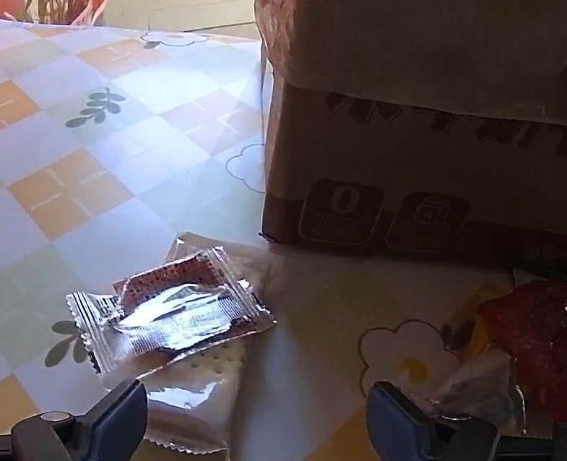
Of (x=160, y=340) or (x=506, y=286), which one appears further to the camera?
(x=506, y=286)

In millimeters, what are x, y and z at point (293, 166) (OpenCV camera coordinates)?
(5, -28, 239)

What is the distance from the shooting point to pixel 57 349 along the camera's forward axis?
0.740 feet

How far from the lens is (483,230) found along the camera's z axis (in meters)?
0.27

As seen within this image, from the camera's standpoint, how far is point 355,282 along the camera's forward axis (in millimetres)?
276

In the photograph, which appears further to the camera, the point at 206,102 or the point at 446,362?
the point at 206,102

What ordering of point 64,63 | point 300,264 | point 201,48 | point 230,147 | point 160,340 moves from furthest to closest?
point 201,48 > point 64,63 > point 230,147 > point 300,264 > point 160,340

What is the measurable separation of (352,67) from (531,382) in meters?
0.16

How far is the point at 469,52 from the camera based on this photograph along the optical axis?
189mm

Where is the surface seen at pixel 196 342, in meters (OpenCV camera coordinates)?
(-0.035, 0.045, 0.212)

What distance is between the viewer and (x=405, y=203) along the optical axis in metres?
0.25

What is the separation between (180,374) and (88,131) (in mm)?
187

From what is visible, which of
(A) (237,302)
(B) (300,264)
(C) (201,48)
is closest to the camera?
(A) (237,302)

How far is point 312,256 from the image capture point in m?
0.28

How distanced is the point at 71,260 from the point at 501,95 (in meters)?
0.21

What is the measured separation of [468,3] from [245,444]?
0.631 ft

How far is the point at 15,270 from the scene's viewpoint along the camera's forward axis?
0.25 meters

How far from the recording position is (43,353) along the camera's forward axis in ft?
0.73

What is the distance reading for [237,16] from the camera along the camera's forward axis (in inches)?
55.05

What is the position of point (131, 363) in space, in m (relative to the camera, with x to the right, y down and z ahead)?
(-0.060, 0.052, 0.201)

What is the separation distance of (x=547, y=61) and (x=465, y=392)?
0.461 ft

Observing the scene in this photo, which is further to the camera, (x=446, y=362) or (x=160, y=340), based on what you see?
(x=446, y=362)

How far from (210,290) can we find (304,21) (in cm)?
11.9
